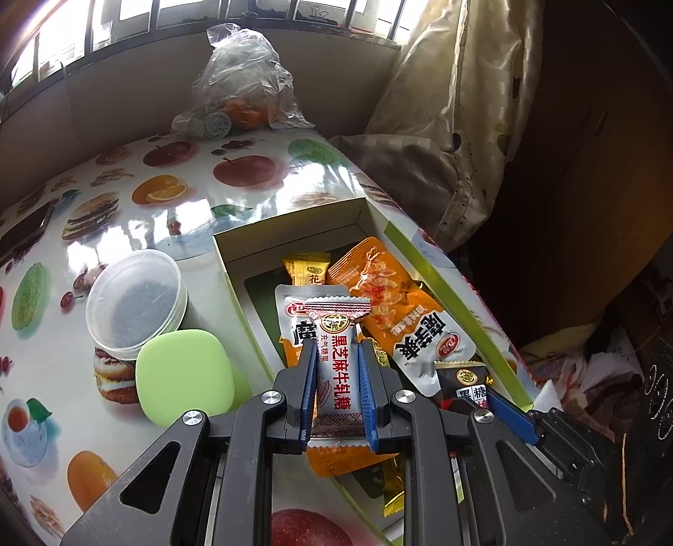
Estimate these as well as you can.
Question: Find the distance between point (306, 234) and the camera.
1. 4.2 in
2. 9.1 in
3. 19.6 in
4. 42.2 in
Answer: 2

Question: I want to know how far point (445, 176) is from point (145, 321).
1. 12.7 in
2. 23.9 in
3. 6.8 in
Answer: 2

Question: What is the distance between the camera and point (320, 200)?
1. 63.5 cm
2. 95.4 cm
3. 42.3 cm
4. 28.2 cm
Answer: 4

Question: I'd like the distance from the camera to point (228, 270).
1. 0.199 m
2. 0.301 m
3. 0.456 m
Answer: 1

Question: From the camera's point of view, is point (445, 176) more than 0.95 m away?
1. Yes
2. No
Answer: 2

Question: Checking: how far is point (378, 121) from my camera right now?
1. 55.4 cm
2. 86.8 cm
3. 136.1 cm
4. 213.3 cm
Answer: 1

